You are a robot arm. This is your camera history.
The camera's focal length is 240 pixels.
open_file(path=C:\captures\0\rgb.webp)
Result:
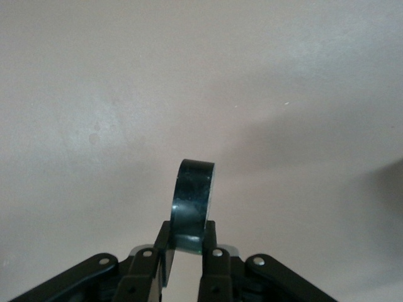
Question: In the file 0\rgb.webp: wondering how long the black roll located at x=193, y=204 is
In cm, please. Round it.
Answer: roughly 5 centimetres

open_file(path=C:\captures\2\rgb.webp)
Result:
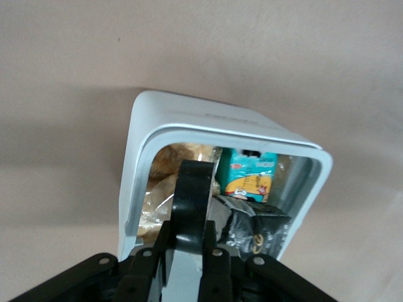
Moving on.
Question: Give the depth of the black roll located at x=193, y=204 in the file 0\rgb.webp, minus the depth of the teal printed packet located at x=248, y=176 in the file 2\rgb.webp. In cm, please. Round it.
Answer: -6 centimetres

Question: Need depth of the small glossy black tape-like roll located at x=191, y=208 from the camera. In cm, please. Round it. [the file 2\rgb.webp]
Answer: roughly 13 centimetres

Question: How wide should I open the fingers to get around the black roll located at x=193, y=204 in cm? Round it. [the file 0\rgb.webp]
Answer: roughly 2 centimetres

